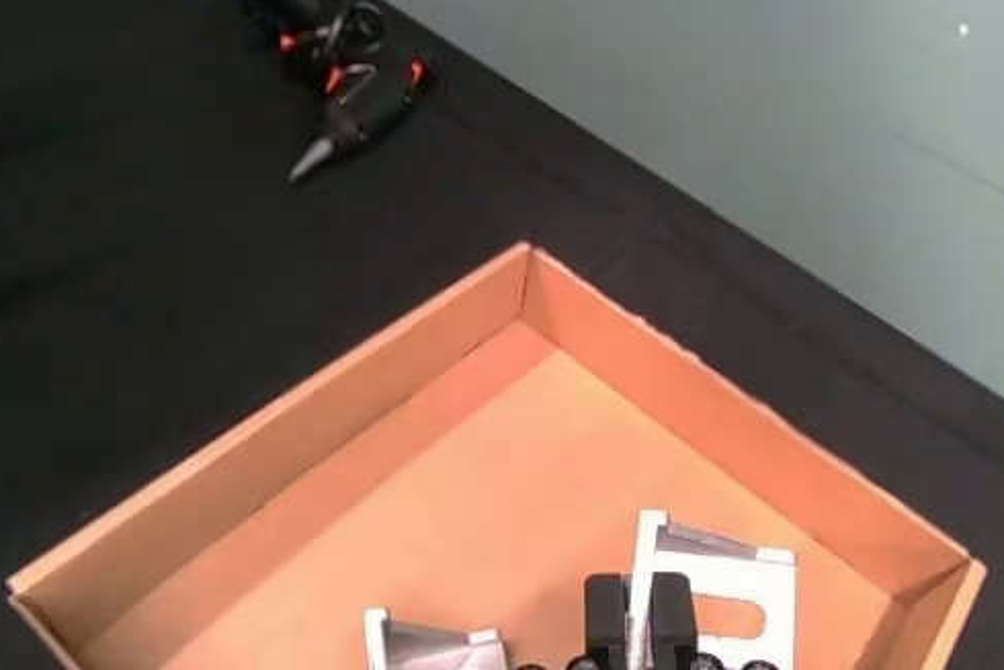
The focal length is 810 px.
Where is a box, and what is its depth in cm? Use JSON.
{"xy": [468, 464], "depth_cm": 29.1}
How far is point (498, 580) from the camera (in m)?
0.263
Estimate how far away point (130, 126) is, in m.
0.384
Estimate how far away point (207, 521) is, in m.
0.246
